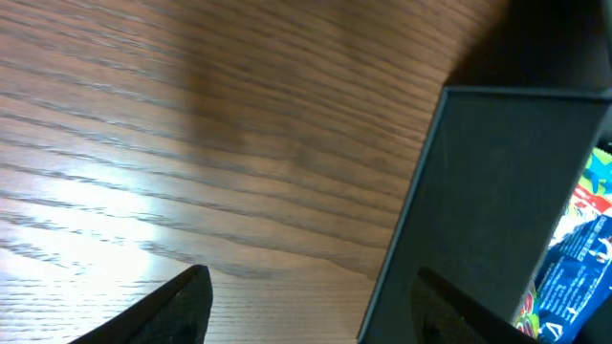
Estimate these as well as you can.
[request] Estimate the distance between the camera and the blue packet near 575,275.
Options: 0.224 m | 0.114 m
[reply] 0.224 m
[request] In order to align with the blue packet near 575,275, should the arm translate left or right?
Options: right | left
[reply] right
